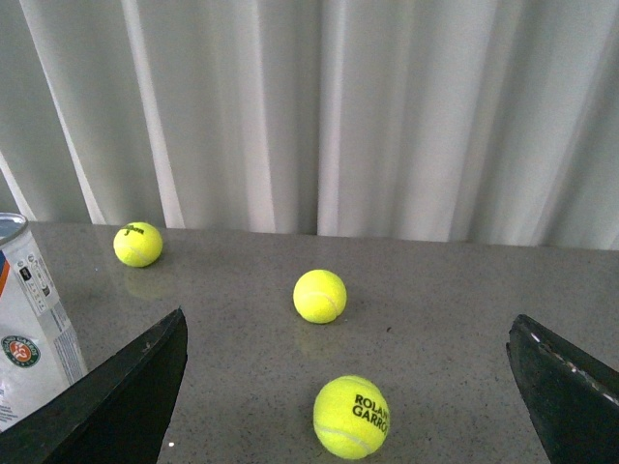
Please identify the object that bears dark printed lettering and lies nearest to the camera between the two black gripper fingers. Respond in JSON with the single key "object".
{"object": "tennis ball"}
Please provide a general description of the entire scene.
Several round yellow items rest on a dark, flat surface, with a pale cylindrical container lying partly in view at the left edge. A light grey curtain hangs across the background. Two black gripper fingers extend into the lower part of the view from either side.
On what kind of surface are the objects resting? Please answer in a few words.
A dark grey, flat surface.
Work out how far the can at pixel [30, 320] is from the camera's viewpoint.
roughly 10.6 inches
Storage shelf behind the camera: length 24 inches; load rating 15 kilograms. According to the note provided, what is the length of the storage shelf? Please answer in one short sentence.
The storage shelf is 24 inches long.
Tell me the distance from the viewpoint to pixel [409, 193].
roughly 25.8 inches
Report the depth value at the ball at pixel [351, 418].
roughly 12.5 inches
